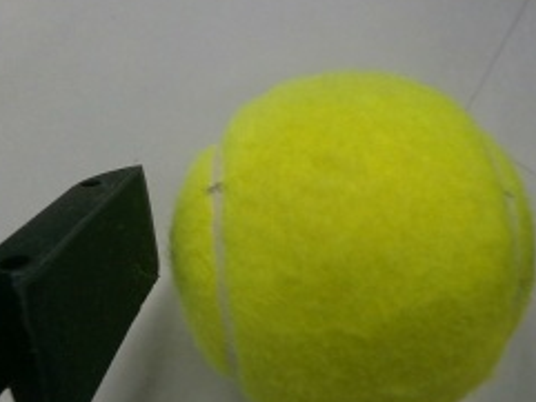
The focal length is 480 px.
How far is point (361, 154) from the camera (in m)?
0.066
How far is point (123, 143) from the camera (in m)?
0.129
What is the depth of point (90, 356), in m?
0.074
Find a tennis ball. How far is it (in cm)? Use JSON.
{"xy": [352, 229], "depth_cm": 6.3}
